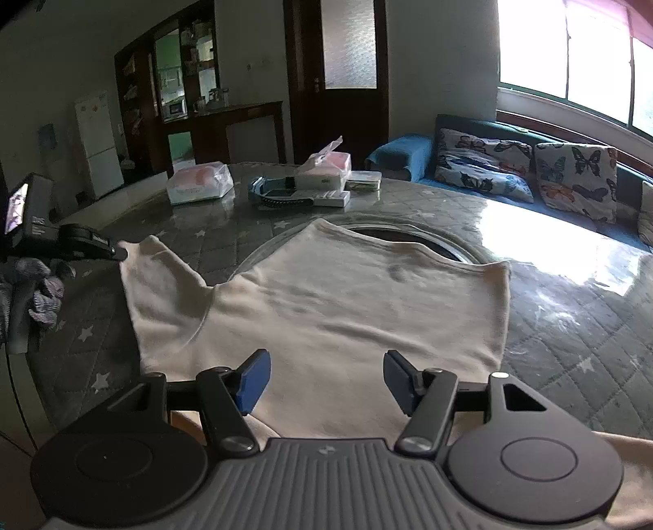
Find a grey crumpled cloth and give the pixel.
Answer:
(41,285)

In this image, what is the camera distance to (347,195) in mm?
502

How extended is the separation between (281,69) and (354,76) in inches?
24.91

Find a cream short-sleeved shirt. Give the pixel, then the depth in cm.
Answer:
[327,302], 30.7 cm

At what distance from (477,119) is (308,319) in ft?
6.812

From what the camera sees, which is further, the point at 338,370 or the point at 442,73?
the point at 442,73

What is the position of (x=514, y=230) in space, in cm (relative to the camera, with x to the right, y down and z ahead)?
(30.8, -8.5, 42.5)

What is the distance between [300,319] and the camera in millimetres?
287

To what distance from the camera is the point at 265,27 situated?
190.5 centimetres

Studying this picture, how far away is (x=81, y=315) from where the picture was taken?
11.72 inches

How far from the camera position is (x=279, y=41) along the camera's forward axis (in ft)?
6.425

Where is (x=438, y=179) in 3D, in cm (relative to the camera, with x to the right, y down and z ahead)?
(62.9, -58.4, 156.4)

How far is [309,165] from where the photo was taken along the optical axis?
525mm

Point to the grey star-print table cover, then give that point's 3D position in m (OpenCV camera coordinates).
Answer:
(571, 347), at (0.247, 0.066, 0.226)

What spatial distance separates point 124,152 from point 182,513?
16.505 feet

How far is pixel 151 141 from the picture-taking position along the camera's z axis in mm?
3424

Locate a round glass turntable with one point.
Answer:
[449,241]

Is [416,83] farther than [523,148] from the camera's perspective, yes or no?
Yes

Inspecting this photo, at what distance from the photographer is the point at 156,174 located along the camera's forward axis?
349.5 centimetres

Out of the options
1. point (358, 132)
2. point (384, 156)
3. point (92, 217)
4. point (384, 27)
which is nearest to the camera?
point (384, 156)

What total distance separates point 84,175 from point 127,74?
64.43 inches
